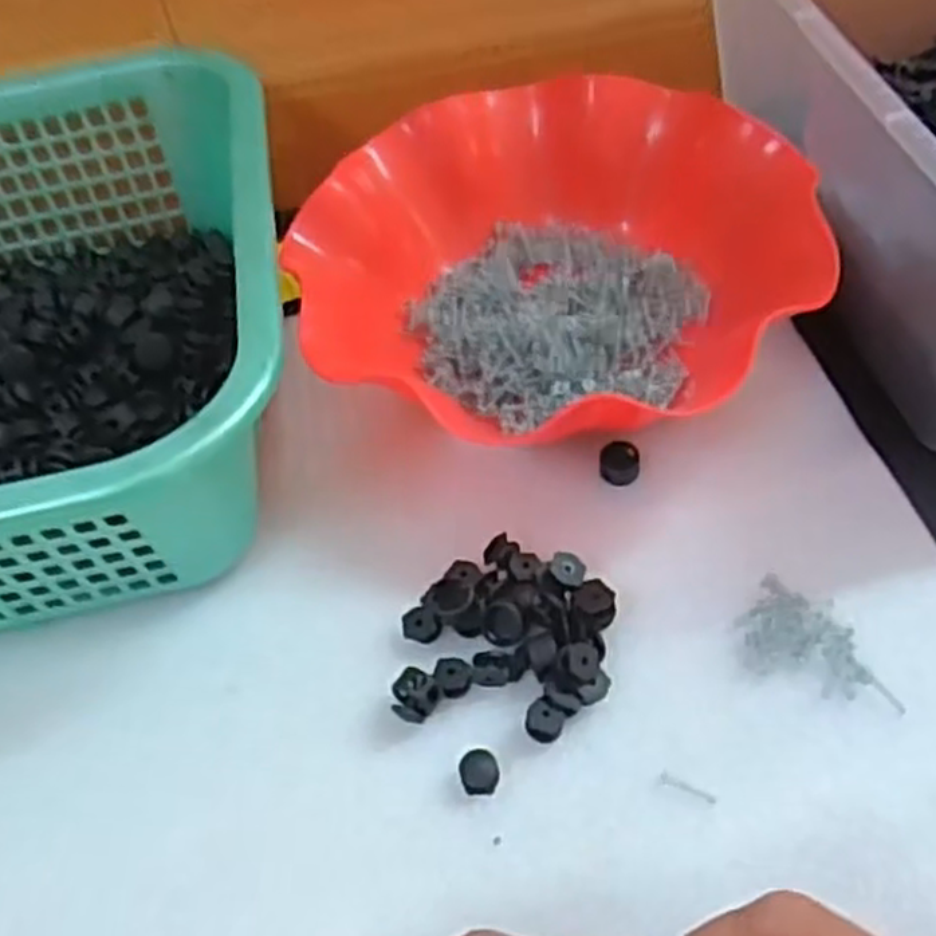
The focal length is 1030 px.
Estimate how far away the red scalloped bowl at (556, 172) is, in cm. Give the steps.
Edges: (299, 327), (835, 239)
Actual span ≈ 24.6 cm
Span in the image = sqrt((835 - 299)^2 + (327 - 239)^2) = 543 px
Distance from the camera = focal length * actual span / span in the image = 1030 * 24.6 / 543 = 46.7 cm
